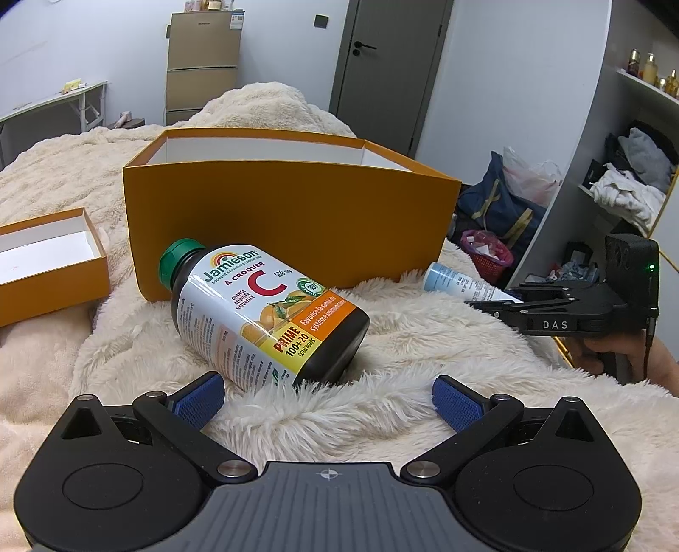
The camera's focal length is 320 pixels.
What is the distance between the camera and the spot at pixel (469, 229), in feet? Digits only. 4
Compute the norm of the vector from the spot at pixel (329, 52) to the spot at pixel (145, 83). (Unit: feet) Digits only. 4
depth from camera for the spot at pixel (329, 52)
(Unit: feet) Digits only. 5
